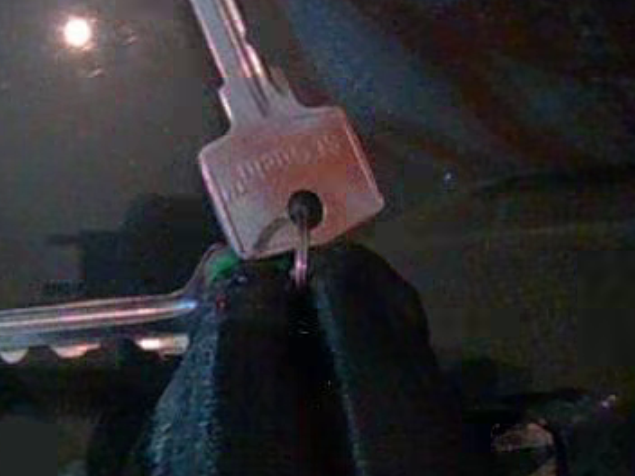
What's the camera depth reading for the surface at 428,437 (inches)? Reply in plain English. 2.6 inches.
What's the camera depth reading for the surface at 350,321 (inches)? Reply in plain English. 3.0 inches.
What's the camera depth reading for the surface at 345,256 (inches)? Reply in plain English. 3.8 inches.
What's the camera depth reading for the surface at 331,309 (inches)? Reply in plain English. 3.1 inches.
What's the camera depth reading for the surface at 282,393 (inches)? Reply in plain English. 2.7 inches.
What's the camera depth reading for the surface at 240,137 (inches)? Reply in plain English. 4.8 inches.
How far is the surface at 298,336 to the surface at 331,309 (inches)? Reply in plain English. It comes to 0.2 inches.
